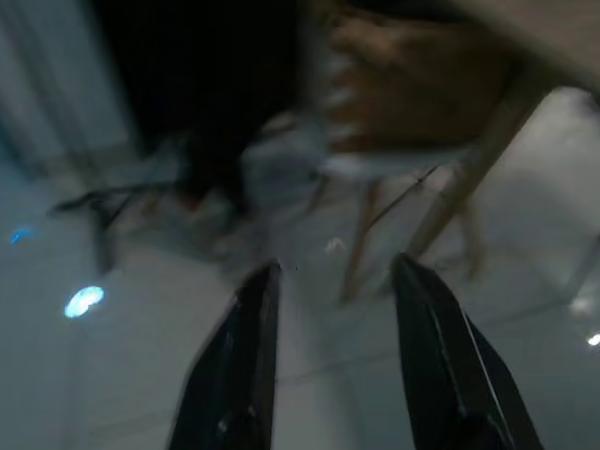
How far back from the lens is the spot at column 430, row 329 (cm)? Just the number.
8.2

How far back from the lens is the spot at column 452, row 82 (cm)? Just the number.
81.5

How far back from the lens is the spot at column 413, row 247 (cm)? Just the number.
104.5

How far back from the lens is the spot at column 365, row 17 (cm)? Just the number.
78.8

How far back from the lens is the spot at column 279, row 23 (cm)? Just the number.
89.4

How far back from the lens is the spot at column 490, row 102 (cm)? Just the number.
85.3

